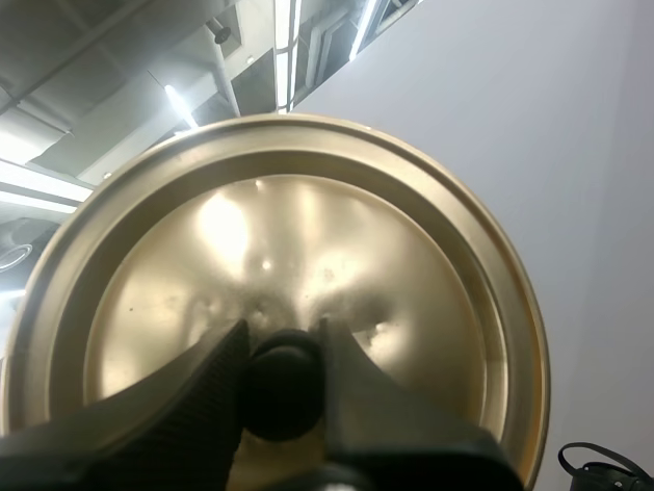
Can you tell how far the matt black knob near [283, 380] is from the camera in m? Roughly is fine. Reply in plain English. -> By my estimate, the matt black knob near [283, 380] is 0.1 metres from the camera.
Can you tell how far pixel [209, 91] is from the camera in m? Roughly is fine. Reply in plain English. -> By my estimate, pixel [209, 91] is 3.1 metres from the camera.
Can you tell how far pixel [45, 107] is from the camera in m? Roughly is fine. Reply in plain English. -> By my estimate, pixel [45, 107] is 2.1 metres from the camera.
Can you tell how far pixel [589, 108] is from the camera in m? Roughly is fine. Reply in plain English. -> By my estimate, pixel [589, 108] is 0.5 metres from the camera.
